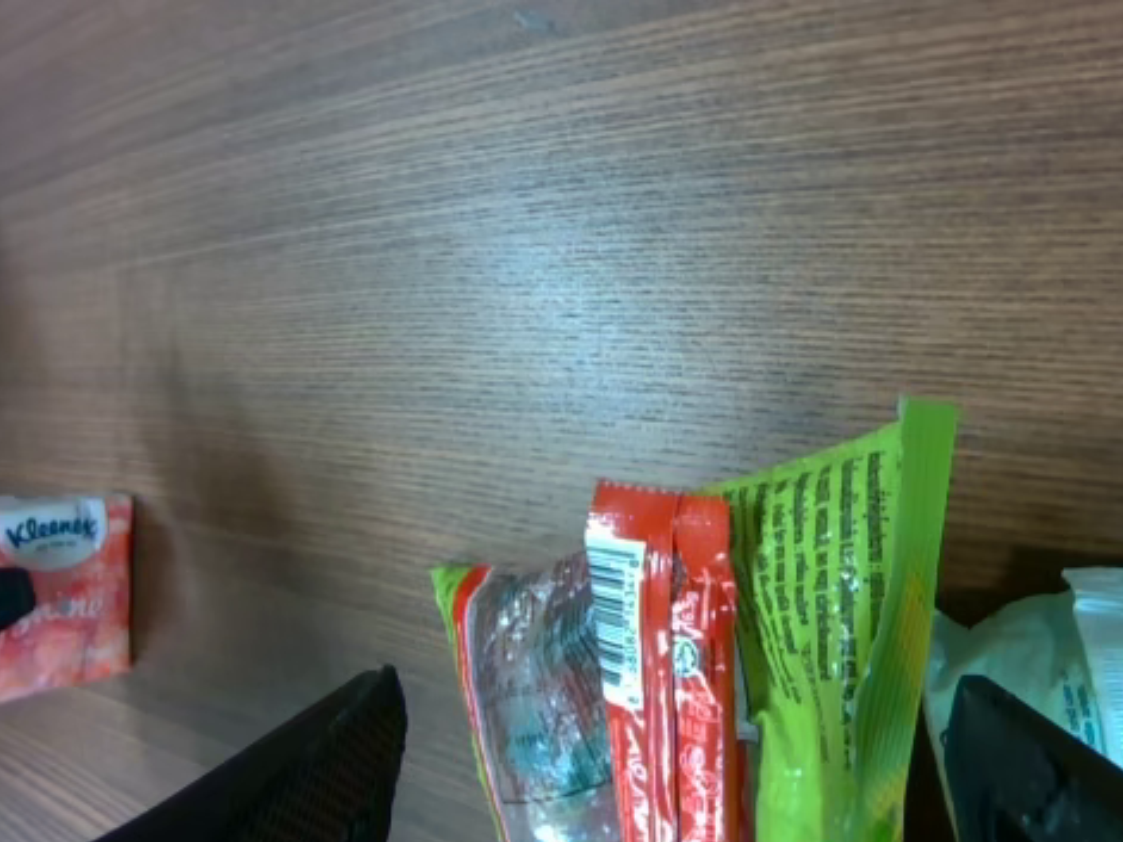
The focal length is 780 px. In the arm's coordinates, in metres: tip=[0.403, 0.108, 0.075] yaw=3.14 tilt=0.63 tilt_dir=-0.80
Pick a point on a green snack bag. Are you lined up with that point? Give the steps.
Green snack bag: pixel (838, 514)
Where the gripper would land if lowered vertically: (780, 635)
Gap right in the image ≈ 0.009 m
Gap up in the image ≈ 0.021 m
Image right, in the arm's axes = (cos(yaw), sin(yaw)) = (cos(3.14), sin(3.14)) = (-1.000, 0.002)
Image up, in the arm's axes = (-sin(yaw), cos(yaw)) = (-0.002, -1.000)
Move = gap right × image right + gap up × image up = 0.009 × (-1.000, 0.002) + 0.021 × (-0.002, -1.000) = (-0.009, -0.021) m
New position = tip + move = (0.403, 0.108) + (-0.009, -0.021) = (0.394, 0.087) m
Distance to move = √((-0.009)² + (-0.021)²) = 0.023 m
Lined up (within 0.02 m)? 0.023 ≥ 0.02, so no
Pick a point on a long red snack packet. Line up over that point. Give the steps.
Long red snack packet: pixel (659, 533)
Where the gripper would land if lowered vertically: (780, 635)
Gap right in the image ≈ -0.026 m
Gap up in the image ≈ 0.015 m
Image right, in the arm's axes = (cos(yaw), sin(yaw)) = (cos(3.14), sin(3.14)) = (-1.000, 0.002)
Image up, in the arm's axes = (-sin(yaw), cos(yaw)) = (-0.002, -1.000)
Move = gap right × image right + gap up × image up = -0.026 × (-1.000, 0.002) + 0.015 × (-0.002, -1.000) = (0.026, -0.015) m
New position = tip + move = (0.403, 0.108) + (0.026, -0.015) = (0.429, 0.093) m
Distance to move = √(0.026² + (-0.015)²) = 0.030 m
Lined up before moving (within 0.02 m)? 0.030 ≥ 0.02, so no
